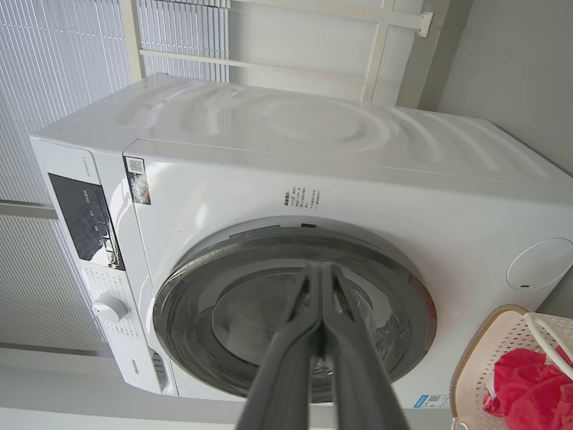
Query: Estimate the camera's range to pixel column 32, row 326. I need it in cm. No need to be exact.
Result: 176
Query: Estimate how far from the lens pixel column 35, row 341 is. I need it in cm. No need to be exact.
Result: 183
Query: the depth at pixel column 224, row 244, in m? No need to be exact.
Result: 0.42
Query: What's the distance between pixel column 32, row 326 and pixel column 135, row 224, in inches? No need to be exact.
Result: 74
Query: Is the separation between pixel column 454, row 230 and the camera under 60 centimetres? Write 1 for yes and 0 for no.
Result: 1
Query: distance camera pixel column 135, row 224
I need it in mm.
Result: 430
